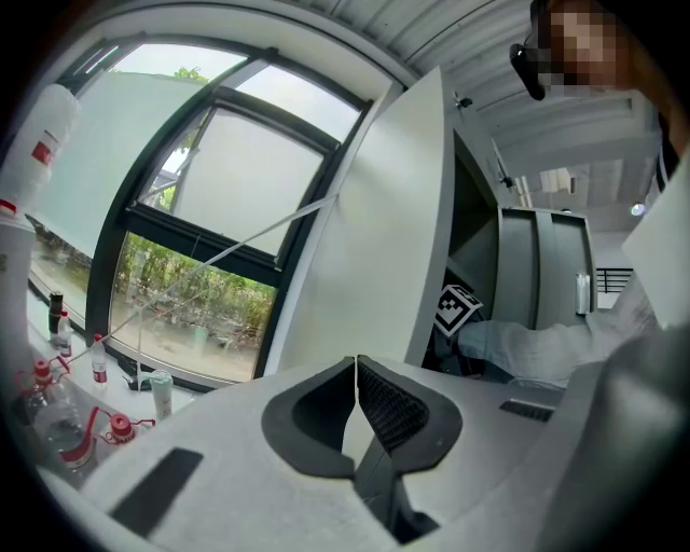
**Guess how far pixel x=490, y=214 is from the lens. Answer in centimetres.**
34.1 cm

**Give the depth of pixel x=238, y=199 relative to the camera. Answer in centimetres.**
65.9 cm

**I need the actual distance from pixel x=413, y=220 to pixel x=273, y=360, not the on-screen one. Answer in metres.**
0.717 m

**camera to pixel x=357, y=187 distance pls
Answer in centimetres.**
40.1 cm

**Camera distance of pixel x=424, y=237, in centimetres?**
15.5 cm

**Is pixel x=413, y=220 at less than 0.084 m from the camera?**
no

